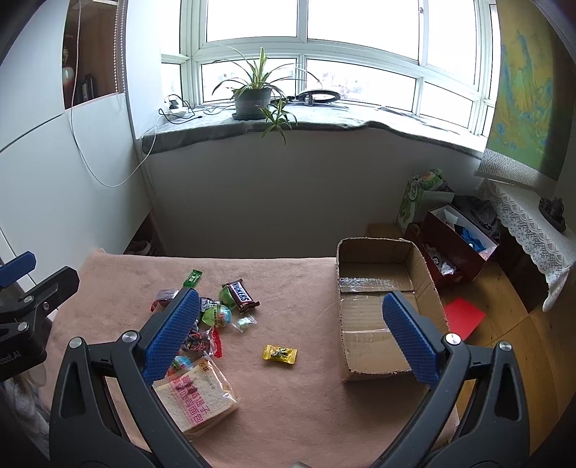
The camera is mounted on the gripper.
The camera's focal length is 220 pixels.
closest to lens, the bagged bread slice at (196,400) or the green egg at (216,315): The bagged bread slice
closest between the point at (457,104) and the empty cardboard box at (382,356): The empty cardboard box at (382,356)
the point at (381,252) depth estimate: 0.426 m
depth of the pink cloth at (306,396): 0.244 m
depth of the yellow candy at (280,354): 0.292 m
